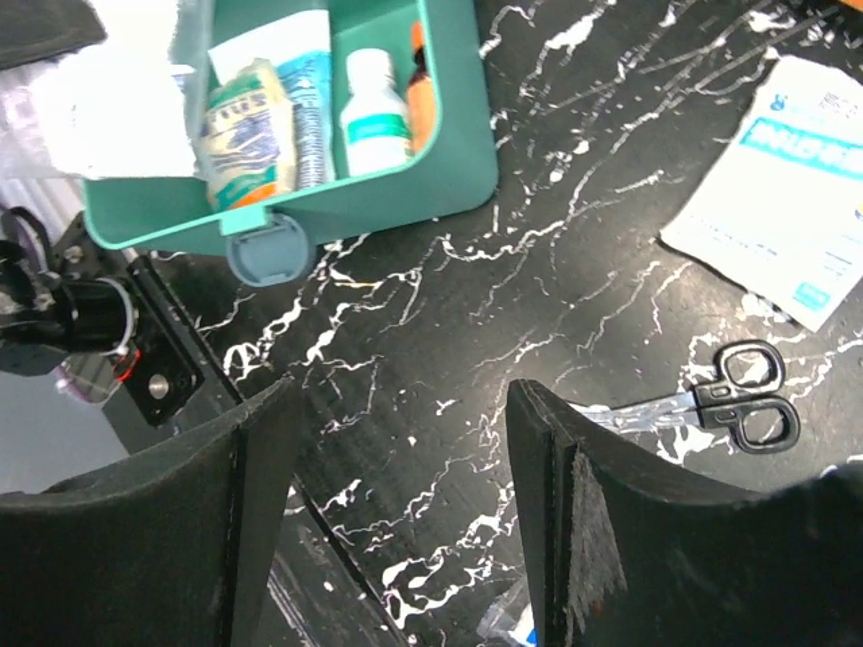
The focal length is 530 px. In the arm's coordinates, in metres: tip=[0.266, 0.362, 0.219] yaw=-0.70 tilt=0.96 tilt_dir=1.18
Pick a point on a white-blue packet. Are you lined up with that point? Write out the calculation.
White-blue packet: pixel (794, 202)
Where the gripper would land if lowered vertically: (536, 359)
Error right in the picture ≈ 0.135 m
Error up in the picture ≈ 0.082 m
Picture right, in the arm's axes = (cos(yaw), sin(yaw)) = (cos(-0.70), sin(-0.70)) = (0.765, -0.644)
Picture up, in the arm's axes = (-sin(yaw), cos(yaw)) = (0.644, 0.765)
Move = error right × picture right + error up × picture up = 0.135 × (0.765, -0.644) + 0.082 × (0.644, 0.765) = (0.156, -0.024) m
Goal = tip + move = (0.266, 0.362) + (0.156, -0.024) = (0.422, 0.338) m
Distance to move = √(0.156² + (-0.024)²) = 0.158 m
Lined up (within 0.02 m)? 0.158 ≥ 0.02, so no
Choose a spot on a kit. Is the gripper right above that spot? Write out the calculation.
Kit: pixel (451, 128)
Where the gripper would land if lowered vertically: (536, 359)
Error right in the picture ≈ -0.015 m
Error up in the picture ≈ 0.104 m
Picture right, in the arm's axes = (cos(yaw), sin(yaw)) = (cos(-0.70), sin(-0.70)) = (0.765, -0.644)
Picture up, in the arm's axes = (-sin(yaw), cos(yaw)) = (0.644, 0.765)
Move = error right × picture right + error up × picture up = -0.015 × (0.765, -0.644) + 0.104 × (0.644, 0.765) = (0.056, 0.089) m
Goal = tip + move = (0.266, 0.362) + (0.056, 0.089) = (0.322, 0.451) m
Distance to move = √(0.056² + 0.089²) = 0.105 m
Lined up (within 0.02 m)? 0.105 ≥ 0.02, so no
